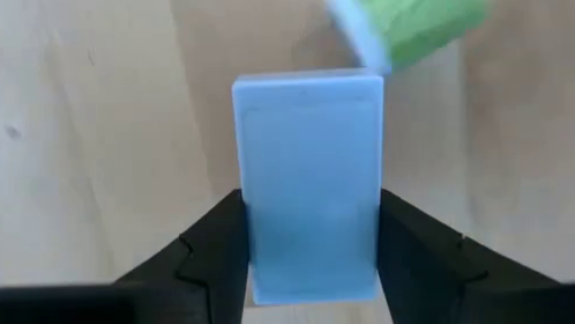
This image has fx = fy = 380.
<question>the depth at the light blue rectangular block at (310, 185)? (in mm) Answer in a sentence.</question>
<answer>In this image, the depth of the light blue rectangular block at (310, 185) is roughly 92mm.</answer>
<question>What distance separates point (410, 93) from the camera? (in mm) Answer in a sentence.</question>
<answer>The estimated depth of point (410, 93) from the camera is 129mm.</answer>
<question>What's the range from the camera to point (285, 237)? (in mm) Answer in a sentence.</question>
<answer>Judging by eye, point (285, 237) is 96mm from the camera.</answer>
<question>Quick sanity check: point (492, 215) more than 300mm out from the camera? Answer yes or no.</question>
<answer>no</answer>
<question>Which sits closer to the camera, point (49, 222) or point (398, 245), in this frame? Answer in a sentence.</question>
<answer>For point (49, 222) versus point (398, 245), closer to the camera is point (398, 245).</answer>
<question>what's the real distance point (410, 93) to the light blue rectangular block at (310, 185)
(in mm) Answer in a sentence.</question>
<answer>distance from point (410, 93) to the light blue rectangular block at (310, 185) is roughly 60mm</answer>
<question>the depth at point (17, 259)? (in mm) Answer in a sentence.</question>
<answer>Point (17, 259) sits 157mm from the camera.</answer>
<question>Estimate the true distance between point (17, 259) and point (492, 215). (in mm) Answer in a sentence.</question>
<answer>The distance of point (17, 259) from point (492, 215) is about 191mm.</answer>
